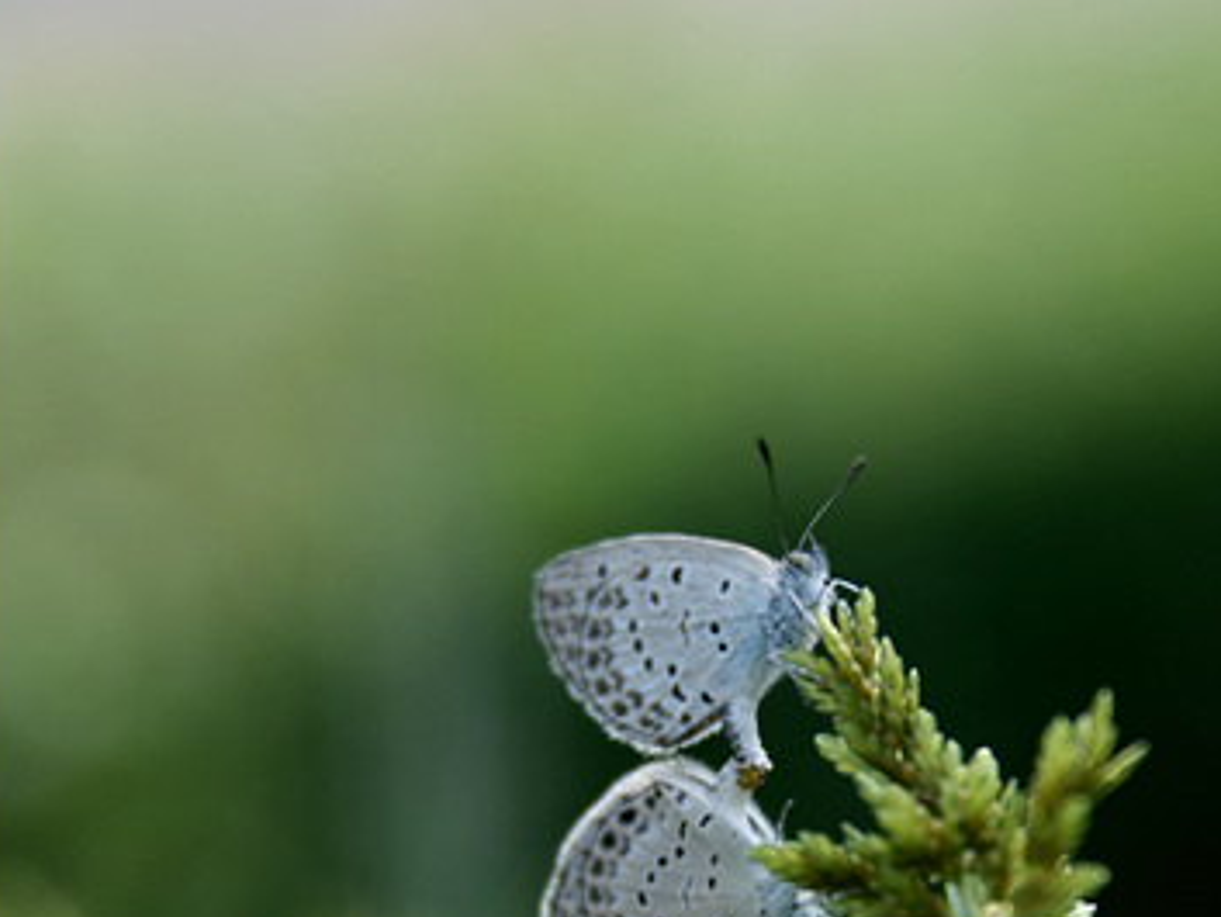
Prompt: Judging by the image, how wide do you think the upper butterfly @ (683, 631) is?
Response: Approx. 1.3 centimetres.

Prompt: From the camera, how far is the lower butterfly @ (672, 884)?
Response: Approx. 13.8 centimetres.

